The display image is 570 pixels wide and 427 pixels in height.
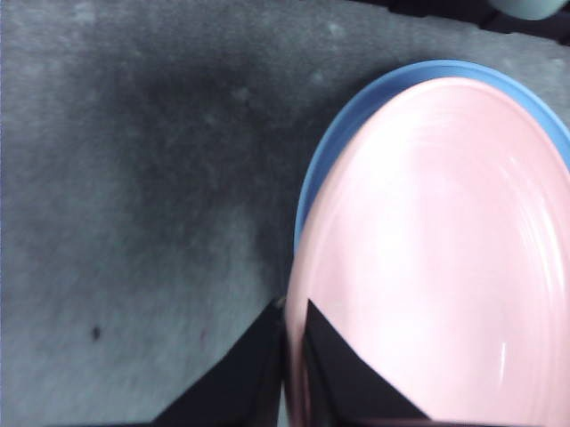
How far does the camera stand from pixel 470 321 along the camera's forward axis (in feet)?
0.656

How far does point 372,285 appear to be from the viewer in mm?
164

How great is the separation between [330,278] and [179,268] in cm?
7.5

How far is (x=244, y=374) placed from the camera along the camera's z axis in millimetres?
82

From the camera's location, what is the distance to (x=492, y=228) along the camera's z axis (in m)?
0.209

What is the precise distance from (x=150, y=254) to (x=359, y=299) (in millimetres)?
93

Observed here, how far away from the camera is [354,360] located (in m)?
0.086

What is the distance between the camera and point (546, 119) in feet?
0.840

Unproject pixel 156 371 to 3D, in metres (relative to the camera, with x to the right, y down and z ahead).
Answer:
(-0.058, 0.068, 0.175)

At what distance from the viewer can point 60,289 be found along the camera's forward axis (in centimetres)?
16.6

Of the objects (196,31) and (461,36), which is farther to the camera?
(461,36)

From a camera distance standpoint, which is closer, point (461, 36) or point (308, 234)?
point (308, 234)

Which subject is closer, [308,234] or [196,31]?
[308,234]

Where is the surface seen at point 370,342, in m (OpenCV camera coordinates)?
(0.031, 0.051, 0.160)

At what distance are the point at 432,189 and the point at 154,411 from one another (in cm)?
15.8

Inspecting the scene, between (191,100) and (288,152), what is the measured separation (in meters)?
0.053

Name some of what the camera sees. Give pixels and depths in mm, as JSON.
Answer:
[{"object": "blue plate", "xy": [356, 116], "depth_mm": 212}, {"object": "pink plate", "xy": [446, 258], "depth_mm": 193}]

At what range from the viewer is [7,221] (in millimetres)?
162
